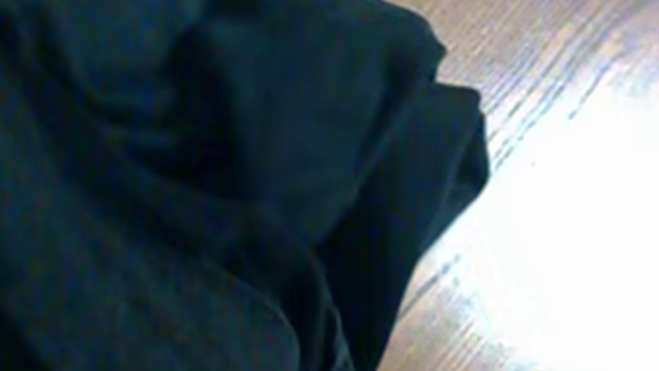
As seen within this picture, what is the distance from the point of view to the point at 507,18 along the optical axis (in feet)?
0.852

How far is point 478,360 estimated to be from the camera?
24.0 cm

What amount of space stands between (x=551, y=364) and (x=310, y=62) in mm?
143

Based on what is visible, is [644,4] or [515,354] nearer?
[515,354]

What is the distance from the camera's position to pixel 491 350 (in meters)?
0.242

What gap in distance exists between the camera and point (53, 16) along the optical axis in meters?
0.204

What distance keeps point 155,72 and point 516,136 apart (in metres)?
0.139

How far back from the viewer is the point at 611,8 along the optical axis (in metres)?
0.272

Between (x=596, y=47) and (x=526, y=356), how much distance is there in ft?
0.409

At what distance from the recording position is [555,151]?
0.258m

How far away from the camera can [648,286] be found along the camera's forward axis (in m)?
0.260

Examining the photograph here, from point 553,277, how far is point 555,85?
2.93 inches

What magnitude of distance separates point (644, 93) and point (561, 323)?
0.098 meters

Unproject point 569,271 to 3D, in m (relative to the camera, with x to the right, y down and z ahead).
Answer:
(0.089, 0.033, 0.253)

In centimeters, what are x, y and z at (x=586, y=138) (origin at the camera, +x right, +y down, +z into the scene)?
(9.8, -1.8, 26.2)

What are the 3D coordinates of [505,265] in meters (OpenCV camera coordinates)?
(0.064, 0.030, 0.247)

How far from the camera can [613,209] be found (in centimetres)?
26.1

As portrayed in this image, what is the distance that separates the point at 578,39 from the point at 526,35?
0.022 metres

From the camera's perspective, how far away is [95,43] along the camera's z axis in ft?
0.683
